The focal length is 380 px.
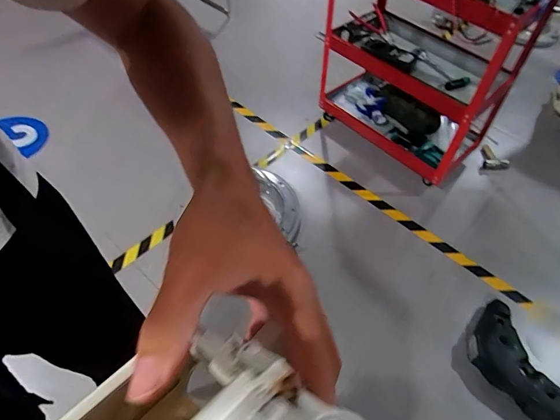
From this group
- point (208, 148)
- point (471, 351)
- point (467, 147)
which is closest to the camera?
point (208, 148)

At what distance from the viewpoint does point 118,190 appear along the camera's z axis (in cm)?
155.2

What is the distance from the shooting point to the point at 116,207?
1545 millimetres

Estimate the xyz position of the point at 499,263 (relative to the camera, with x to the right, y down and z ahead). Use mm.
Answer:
(946, 231, 1553)

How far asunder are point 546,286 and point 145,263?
5.062 ft

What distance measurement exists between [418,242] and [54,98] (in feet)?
5.330

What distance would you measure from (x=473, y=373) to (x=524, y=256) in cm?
71.5

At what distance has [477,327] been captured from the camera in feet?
3.609

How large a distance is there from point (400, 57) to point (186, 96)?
128.2 centimetres

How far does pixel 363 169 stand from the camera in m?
1.579

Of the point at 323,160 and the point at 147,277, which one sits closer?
the point at 147,277

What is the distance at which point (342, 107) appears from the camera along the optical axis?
66.81 inches

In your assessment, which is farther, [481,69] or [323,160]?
[323,160]

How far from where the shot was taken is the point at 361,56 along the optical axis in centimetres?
134.8

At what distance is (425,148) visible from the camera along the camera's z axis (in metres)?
1.461

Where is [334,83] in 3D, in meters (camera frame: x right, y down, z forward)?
(0.269, -0.604, 1.810)

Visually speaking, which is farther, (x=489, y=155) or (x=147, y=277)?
(x=489, y=155)

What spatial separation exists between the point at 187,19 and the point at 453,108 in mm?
1060

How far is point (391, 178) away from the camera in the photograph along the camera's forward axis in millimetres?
1526

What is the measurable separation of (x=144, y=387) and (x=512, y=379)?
3.788ft

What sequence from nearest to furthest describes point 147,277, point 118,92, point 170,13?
point 170,13 → point 147,277 → point 118,92

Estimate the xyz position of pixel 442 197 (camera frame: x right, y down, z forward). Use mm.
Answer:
(677, -51, 1523)

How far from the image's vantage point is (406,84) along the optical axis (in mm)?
1264
